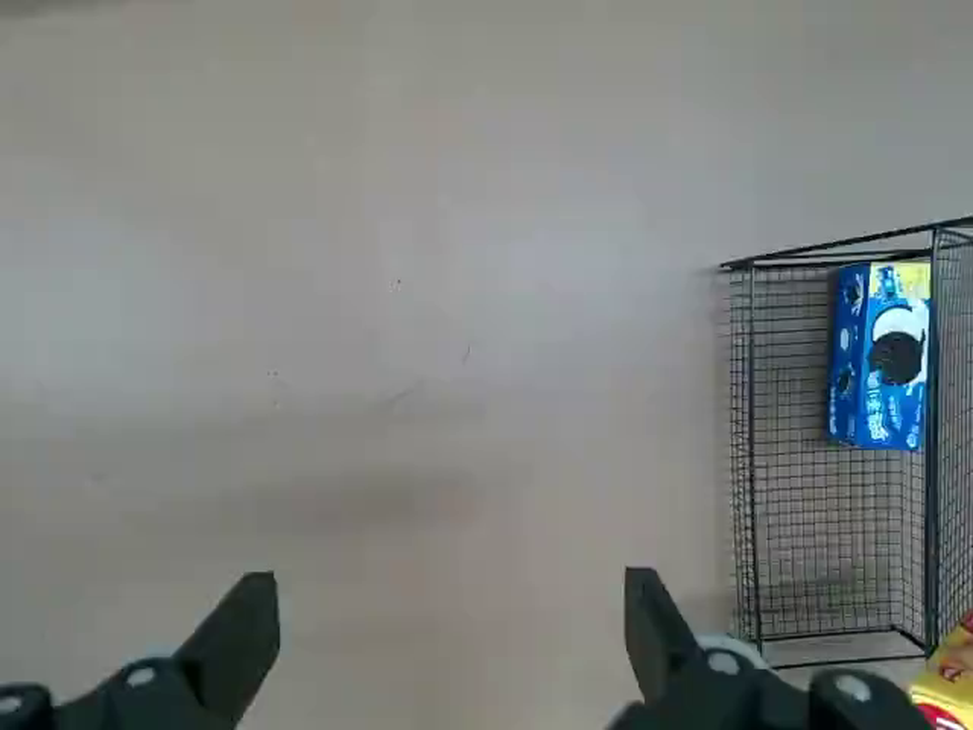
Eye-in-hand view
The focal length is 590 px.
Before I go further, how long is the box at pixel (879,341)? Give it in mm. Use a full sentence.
Based on the photo, the length of the box at pixel (879,341) is estimated at 170 millimeters.
